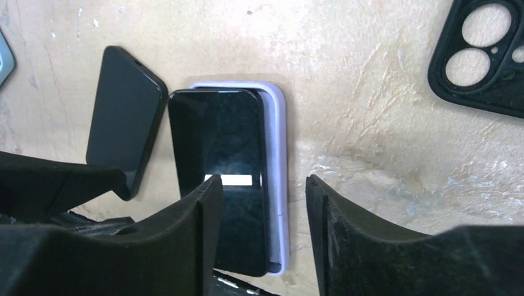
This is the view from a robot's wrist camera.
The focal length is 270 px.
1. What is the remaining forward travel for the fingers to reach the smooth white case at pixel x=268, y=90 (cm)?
4.9
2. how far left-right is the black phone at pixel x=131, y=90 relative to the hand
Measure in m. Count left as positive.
0.111
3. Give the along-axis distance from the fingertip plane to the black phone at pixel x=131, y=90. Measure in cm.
9.8
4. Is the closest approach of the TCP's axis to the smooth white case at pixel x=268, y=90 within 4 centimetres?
Yes
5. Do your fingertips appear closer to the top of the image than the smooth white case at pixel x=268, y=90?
No
